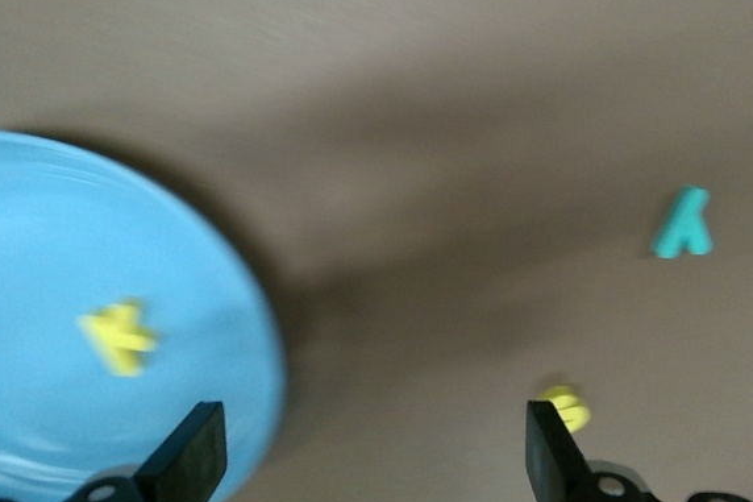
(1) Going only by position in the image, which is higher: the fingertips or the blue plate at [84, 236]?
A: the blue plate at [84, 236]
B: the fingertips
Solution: A
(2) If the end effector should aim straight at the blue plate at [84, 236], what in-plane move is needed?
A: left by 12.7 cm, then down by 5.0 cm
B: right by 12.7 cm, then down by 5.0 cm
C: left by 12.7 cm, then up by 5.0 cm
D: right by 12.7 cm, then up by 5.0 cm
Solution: C
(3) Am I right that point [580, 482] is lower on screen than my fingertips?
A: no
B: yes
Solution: B
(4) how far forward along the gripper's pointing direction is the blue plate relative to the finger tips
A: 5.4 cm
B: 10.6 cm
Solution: A
